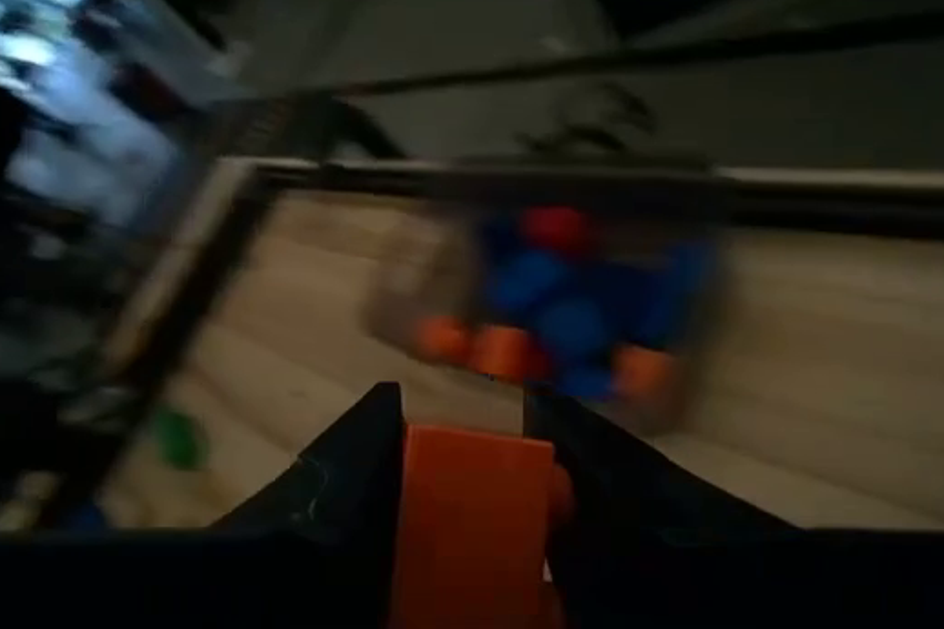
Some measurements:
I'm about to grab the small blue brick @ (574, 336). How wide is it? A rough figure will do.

0.04 m

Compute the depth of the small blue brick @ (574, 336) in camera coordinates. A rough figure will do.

0.33 m

